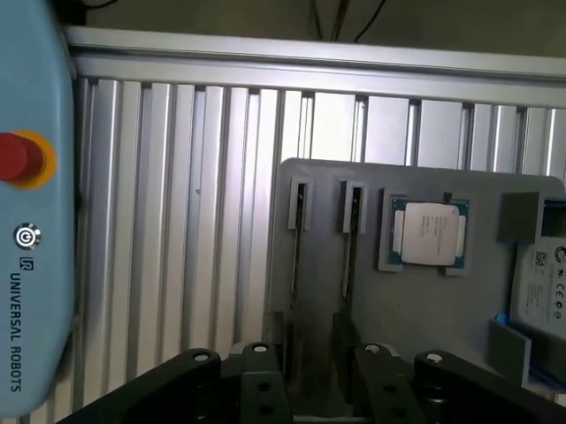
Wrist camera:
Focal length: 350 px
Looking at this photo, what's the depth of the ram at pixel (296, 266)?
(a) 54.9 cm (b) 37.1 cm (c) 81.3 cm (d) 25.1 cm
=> d
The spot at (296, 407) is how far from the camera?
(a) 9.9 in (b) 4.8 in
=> a
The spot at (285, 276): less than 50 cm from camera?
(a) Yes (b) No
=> a
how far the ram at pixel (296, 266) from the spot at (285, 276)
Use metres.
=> 0.011 m
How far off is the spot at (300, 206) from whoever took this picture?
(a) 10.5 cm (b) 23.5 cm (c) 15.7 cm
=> b
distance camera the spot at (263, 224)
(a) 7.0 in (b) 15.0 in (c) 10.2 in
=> c
